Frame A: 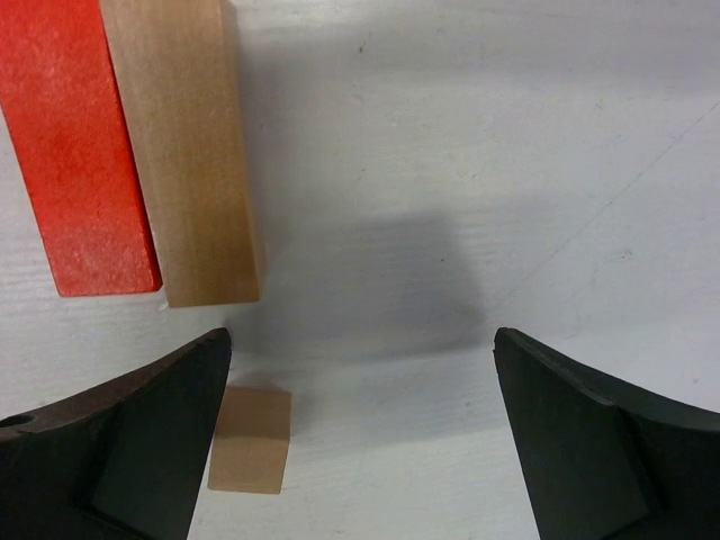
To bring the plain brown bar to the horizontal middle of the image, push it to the right.
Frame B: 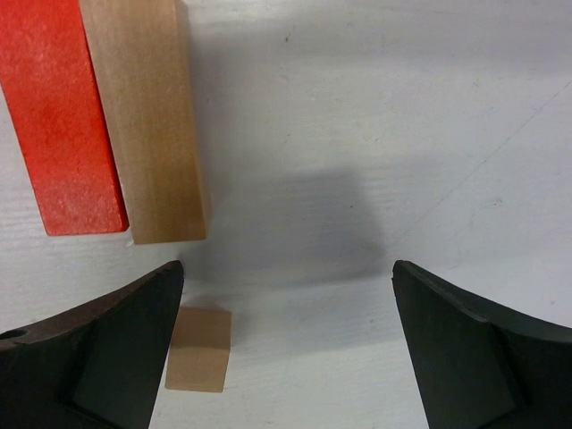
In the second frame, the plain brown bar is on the left.
